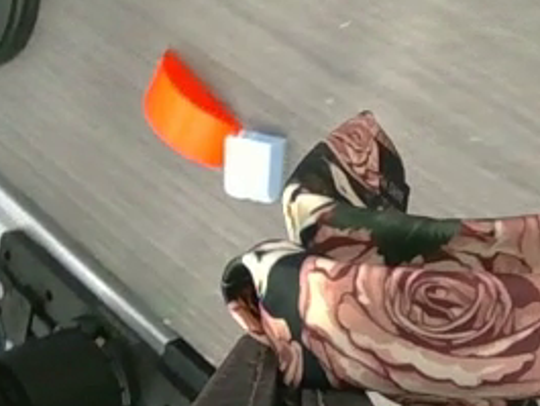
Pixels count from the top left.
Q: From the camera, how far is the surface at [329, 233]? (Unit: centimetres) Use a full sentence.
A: The surface at [329, 233] is at a depth of 12.7 cm.
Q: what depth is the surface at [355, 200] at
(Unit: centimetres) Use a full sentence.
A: The range from the camera to the surface at [355, 200] is 13.5 cm.
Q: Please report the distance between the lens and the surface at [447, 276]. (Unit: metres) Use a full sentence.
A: Looking through the camera, the surface at [447, 276] is about 0.117 m away.
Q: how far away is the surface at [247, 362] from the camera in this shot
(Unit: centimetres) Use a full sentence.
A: Relative to the camera, the surface at [247, 362] sits at a depth of 12.5 cm.
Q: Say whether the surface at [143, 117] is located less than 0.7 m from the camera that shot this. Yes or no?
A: yes
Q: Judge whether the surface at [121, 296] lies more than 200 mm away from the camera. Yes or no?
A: yes
